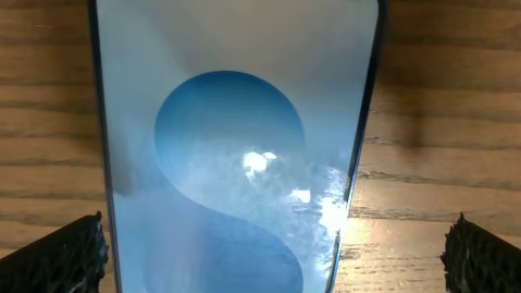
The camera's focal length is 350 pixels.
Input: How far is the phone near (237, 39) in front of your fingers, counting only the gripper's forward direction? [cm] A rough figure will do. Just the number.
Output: 2
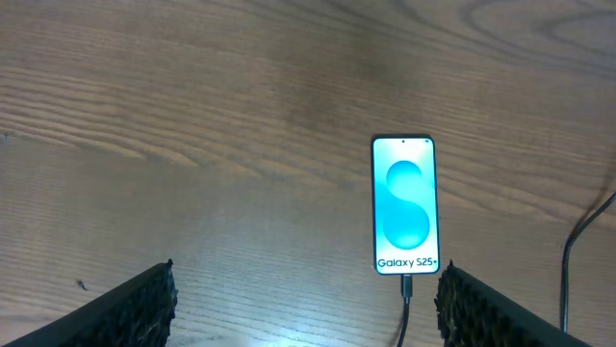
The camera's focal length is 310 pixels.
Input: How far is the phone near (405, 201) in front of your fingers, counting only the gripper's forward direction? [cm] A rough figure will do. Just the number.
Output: 24
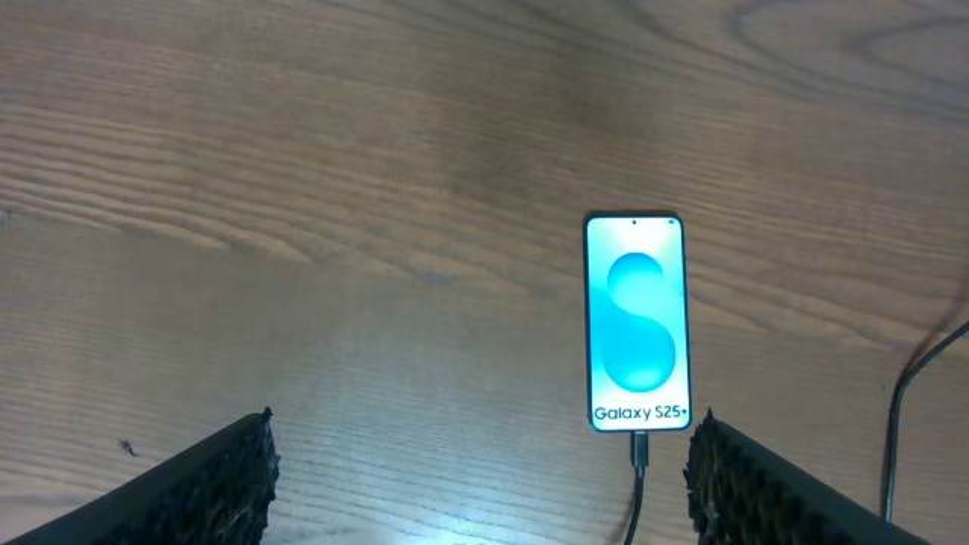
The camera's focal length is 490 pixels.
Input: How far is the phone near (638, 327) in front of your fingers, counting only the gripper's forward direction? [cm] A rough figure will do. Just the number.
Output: 24
